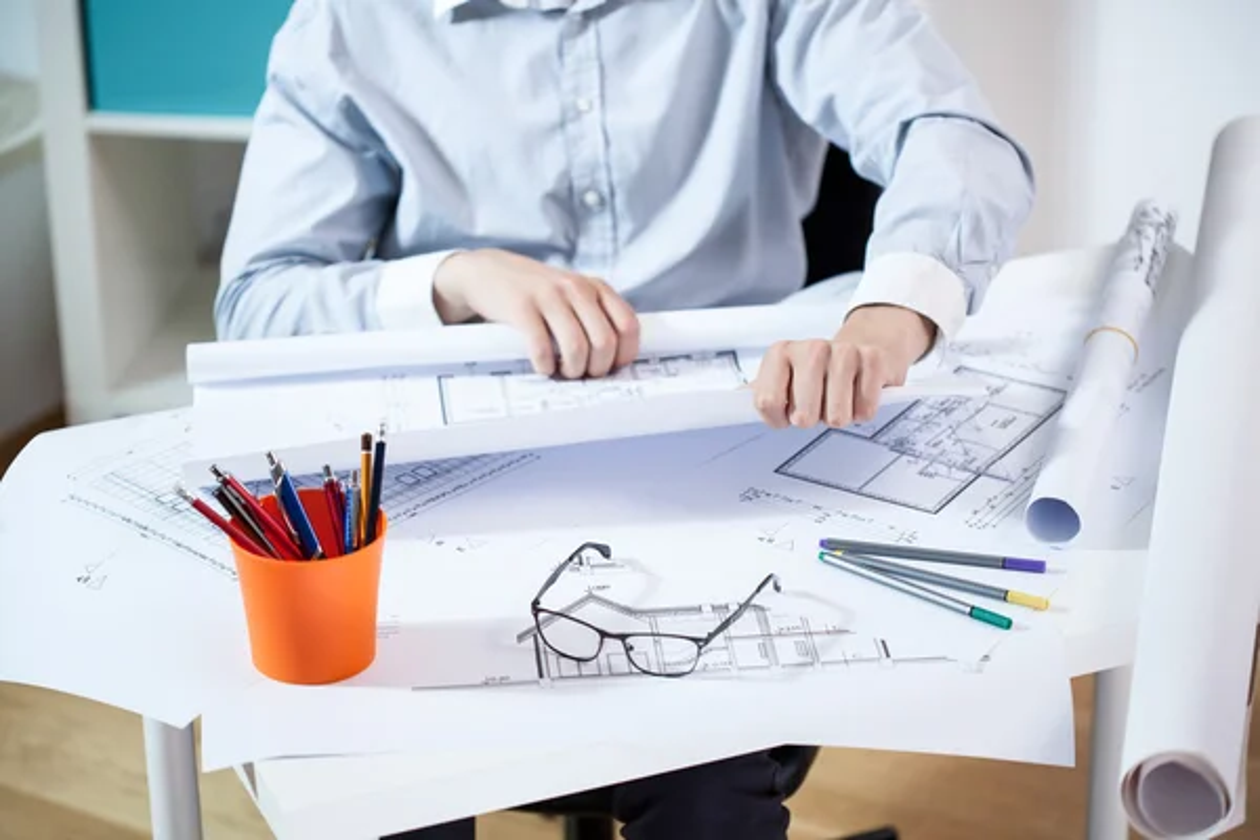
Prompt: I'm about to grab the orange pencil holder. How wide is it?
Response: It measures about 0.09 m.

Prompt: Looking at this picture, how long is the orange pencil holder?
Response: Looks like 0.13 m.

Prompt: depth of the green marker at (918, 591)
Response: Roughly 1.70 m.

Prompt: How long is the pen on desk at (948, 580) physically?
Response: About 0.16 m.

